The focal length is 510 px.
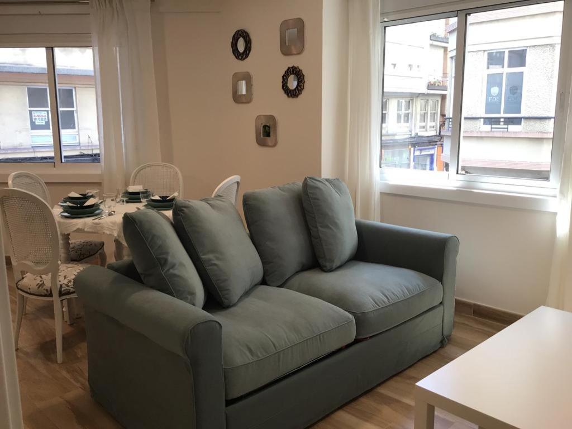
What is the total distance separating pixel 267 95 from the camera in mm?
4191

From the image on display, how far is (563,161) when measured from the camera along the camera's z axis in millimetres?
2908

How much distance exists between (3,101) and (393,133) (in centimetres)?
362

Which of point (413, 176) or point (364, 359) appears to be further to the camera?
point (413, 176)

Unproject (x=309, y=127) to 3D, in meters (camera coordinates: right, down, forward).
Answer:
(0.18, -0.67, 3.90)

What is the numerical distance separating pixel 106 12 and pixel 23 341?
9.21 ft

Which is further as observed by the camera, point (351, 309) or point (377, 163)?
point (377, 163)

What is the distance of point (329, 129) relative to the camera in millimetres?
3895

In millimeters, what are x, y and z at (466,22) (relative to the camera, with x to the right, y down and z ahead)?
(1193, -1271, 3389)

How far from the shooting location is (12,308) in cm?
373

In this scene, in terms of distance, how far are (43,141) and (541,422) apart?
4.80 meters

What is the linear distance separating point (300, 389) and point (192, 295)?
598 mm

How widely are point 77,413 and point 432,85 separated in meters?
3.03

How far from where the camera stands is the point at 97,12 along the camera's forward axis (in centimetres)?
440

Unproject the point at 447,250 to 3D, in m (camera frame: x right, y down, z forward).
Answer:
(0.89, 0.20, 2.83)

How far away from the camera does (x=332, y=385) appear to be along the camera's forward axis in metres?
2.29

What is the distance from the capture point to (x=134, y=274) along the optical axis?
7.82 ft

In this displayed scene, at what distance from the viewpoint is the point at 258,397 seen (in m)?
1.98

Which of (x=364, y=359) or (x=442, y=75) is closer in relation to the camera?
(x=364, y=359)

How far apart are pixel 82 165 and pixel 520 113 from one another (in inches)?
152

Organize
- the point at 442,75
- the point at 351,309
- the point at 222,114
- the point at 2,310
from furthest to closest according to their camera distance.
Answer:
the point at 222,114
the point at 442,75
the point at 351,309
the point at 2,310

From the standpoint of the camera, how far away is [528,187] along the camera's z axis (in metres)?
3.23

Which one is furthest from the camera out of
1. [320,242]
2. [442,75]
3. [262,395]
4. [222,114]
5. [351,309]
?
[222,114]
